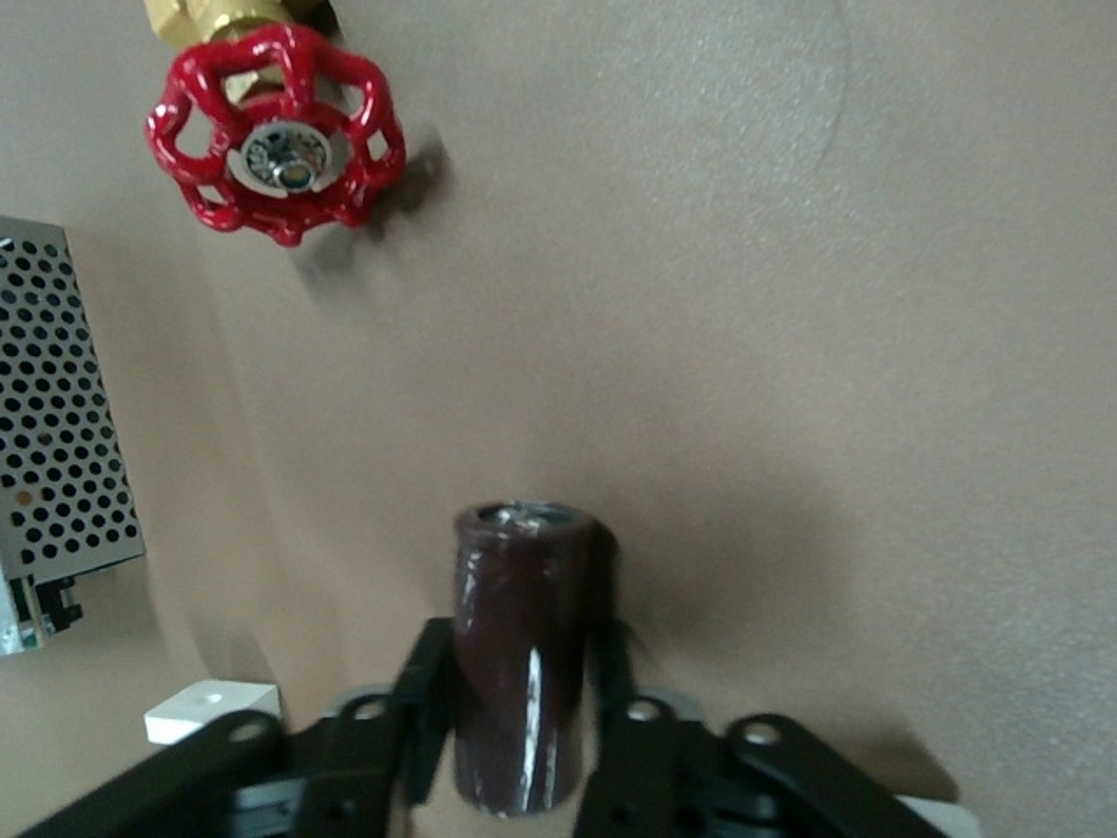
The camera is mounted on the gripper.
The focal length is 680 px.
the perforated metal box at (67, 507) is the destination; in depth from the camera, the dark maroon capacitor at (533, 580) goes farther
Since the perforated metal box at (67, 507) won't move, the red-wheeled brass valve at (288, 164) must go to the left in the image to meet it.
For the red-wheeled brass valve at (288, 164) to get to the dark maroon capacitor at (533, 580), it must be dragged across the image to the right.
